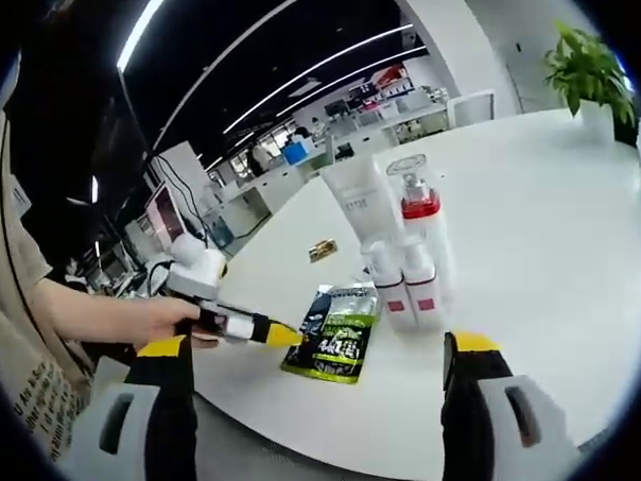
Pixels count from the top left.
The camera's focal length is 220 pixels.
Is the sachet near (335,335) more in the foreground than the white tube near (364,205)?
no
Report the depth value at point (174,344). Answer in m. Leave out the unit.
0.078
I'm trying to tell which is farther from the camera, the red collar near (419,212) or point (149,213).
point (149,213)
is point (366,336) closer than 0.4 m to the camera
yes
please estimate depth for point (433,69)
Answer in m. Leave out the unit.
3.564
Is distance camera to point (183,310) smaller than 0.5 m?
yes
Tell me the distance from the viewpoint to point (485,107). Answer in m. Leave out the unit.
0.809
